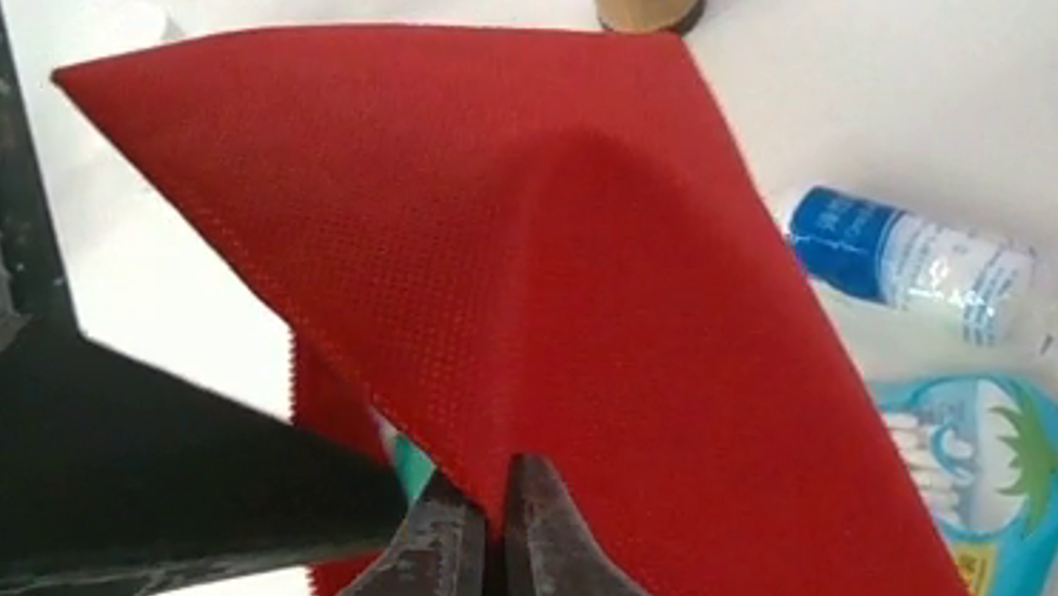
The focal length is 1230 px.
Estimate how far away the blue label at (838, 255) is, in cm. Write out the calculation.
True size ≈ 3.0 cm
Endpoints: (830, 286), (855, 199)
Apparent size = √((855 − 830)² + (286 − 199)²) = 91 px
Depth = focal length × true size ÷ apparent size = 1230 × 3.0 ÷ 91 = 40.5 cm
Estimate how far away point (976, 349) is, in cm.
39.3
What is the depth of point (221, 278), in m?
0.521
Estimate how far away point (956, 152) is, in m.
0.436
